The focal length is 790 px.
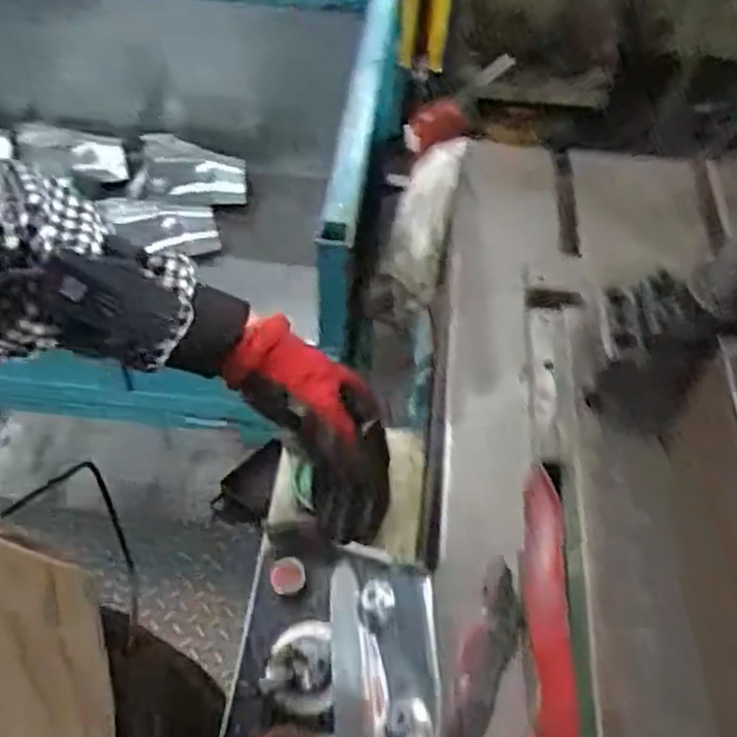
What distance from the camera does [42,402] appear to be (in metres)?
1.227

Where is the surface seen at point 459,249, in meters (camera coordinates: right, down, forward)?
(0.109, -0.143, 0.946)

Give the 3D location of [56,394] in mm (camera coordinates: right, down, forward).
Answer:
(-481, 41, 1217)

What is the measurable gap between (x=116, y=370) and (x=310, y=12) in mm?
678

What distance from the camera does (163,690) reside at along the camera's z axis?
64.9 centimetres

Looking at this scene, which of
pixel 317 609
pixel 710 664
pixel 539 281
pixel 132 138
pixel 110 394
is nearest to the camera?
pixel 710 664

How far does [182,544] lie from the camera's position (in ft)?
4.790

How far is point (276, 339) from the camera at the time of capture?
500 millimetres

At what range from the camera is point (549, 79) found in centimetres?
234.2

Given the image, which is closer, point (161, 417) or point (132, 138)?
point (161, 417)

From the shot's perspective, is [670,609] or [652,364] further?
[652,364]

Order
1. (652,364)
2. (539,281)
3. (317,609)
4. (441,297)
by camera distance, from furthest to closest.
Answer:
(441,297) → (539,281) → (317,609) → (652,364)

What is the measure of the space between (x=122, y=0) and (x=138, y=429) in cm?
90.7

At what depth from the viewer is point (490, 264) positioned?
92.0cm

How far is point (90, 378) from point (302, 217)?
20.92 inches

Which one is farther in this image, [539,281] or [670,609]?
[539,281]

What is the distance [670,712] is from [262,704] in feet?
0.975

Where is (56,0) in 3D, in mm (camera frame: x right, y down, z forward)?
(-551, -649, 1395)

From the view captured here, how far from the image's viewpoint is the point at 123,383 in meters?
1.206

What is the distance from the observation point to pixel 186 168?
1471mm

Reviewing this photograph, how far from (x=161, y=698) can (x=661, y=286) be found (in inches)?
19.91

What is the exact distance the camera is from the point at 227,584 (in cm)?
145.5

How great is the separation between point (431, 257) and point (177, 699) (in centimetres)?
62.5
